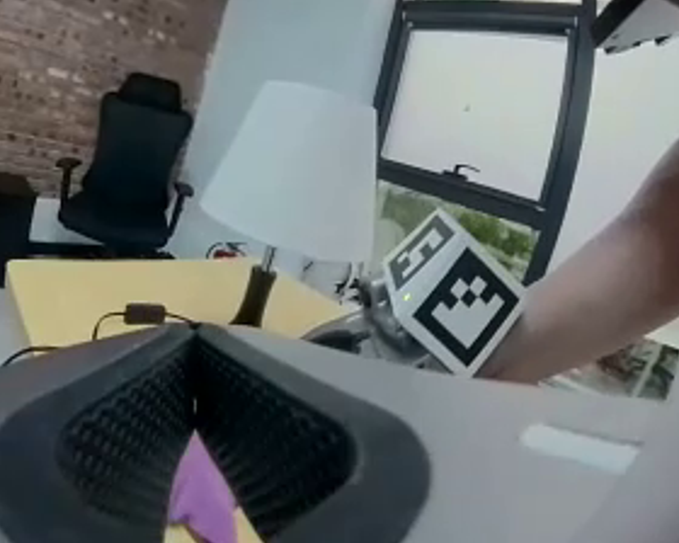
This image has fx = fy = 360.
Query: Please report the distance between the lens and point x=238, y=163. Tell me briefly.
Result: Along the camera's viewing axis, point x=238, y=163 is 371 millimetres out.
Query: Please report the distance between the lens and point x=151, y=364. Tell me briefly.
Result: Along the camera's viewing axis, point x=151, y=364 is 88 millimetres out.
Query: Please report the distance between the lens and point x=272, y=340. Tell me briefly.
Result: Along the camera's viewing axis, point x=272, y=340 is 109 millimetres out.
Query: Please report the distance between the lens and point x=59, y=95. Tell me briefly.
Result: Along the camera's viewing axis, point x=59, y=95 is 1360 millimetres out.
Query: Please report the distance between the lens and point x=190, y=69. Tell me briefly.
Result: Along the camera's viewing axis, point x=190, y=69 is 1944 millimetres out.
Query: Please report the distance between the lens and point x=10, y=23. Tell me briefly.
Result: Along the camera's viewing axis, point x=10, y=23 is 963 millimetres out.
